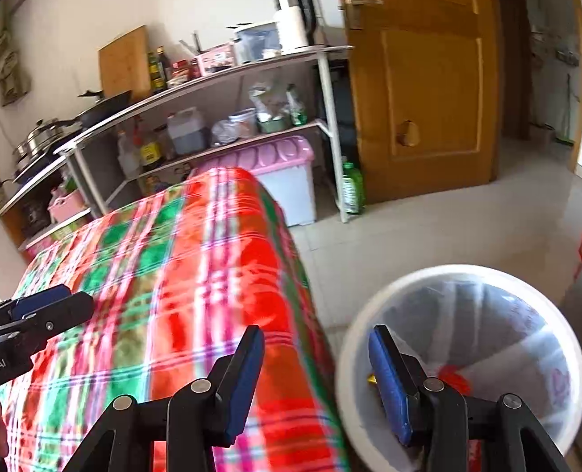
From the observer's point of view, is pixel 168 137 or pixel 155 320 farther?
pixel 168 137

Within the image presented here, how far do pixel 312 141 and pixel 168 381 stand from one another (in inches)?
52.86

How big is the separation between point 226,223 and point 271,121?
0.962m

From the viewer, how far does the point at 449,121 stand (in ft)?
3.405

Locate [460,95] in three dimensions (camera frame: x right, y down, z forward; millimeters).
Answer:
(746, -673, 963)

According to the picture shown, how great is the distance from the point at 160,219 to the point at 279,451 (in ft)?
1.225

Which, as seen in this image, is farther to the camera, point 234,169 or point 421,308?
point 234,169

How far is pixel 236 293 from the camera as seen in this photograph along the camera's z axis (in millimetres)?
231

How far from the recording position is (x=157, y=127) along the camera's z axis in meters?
1.172

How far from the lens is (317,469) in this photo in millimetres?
112

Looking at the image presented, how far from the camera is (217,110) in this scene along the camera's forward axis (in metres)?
1.239

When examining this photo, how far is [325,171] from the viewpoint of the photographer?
4.711ft

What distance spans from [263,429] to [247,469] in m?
0.029

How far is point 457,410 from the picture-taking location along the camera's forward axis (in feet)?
0.174

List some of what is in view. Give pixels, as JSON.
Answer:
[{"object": "clear bag", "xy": [459, 277]}]

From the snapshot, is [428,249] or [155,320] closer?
[155,320]

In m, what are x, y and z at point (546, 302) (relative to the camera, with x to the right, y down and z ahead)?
(0.262, 0.061, 0.184)

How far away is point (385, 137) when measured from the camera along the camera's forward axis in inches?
42.55
